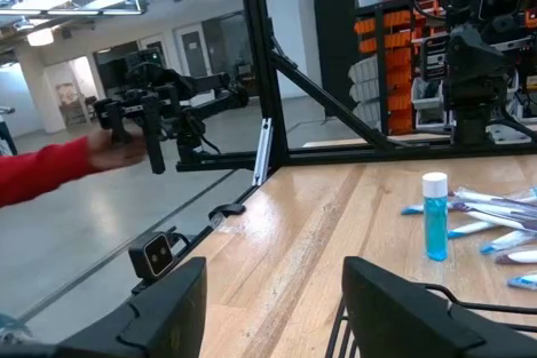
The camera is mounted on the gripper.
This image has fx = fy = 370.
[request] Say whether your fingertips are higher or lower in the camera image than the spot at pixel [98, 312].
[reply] Higher.
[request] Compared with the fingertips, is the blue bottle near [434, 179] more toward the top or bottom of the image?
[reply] Top.
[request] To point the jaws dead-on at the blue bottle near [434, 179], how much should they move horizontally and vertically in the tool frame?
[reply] Right 7 inches, down 2 inches.
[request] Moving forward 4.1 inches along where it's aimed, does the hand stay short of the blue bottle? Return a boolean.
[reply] True
